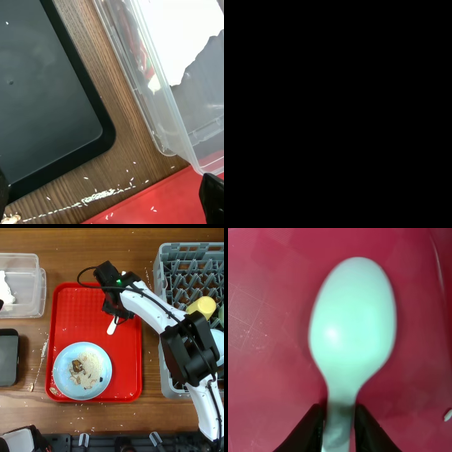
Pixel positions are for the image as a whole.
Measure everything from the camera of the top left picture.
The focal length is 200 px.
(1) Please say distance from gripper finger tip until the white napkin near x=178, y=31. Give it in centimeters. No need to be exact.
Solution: 26 centimeters
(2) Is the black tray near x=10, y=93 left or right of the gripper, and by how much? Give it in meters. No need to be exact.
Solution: left by 0.12 meters
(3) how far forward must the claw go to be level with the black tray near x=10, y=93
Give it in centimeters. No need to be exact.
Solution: 18 centimeters
